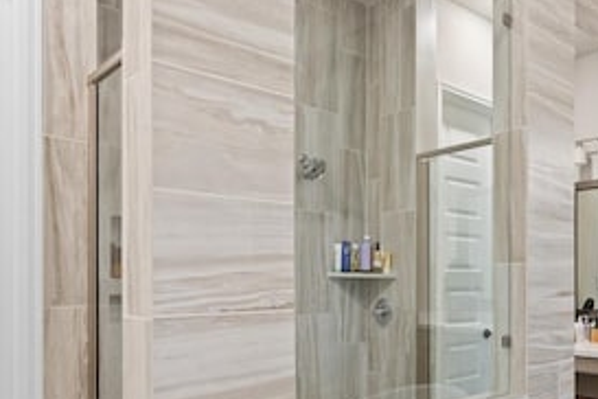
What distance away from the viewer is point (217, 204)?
1.44 metres

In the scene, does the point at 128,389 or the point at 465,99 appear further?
the point at 465,99

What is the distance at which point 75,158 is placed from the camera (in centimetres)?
232

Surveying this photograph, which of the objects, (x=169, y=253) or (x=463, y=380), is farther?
(x=463, y=380)

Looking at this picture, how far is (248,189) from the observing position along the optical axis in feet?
4.87

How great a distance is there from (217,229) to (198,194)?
8 cm

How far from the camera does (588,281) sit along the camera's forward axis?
344 centimetres

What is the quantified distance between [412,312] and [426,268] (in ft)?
0.57

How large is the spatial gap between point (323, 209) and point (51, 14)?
115cm

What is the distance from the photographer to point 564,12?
2.47m

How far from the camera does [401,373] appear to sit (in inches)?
76.9

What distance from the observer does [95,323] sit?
2241 millimetres

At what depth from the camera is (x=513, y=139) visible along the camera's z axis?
2.25m

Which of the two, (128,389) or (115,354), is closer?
(128,389)

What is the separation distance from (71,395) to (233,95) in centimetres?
128

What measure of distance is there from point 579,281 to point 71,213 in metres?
2.74

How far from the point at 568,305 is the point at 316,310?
119 cm

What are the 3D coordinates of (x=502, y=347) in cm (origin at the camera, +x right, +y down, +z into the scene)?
(76, 55, 215)

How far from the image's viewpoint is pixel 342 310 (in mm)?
1853

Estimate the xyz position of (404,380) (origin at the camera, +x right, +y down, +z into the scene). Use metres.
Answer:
(0.34, 0.59, 1.94)

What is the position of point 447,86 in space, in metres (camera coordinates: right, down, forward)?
(0.57, -0.42, 2.31)
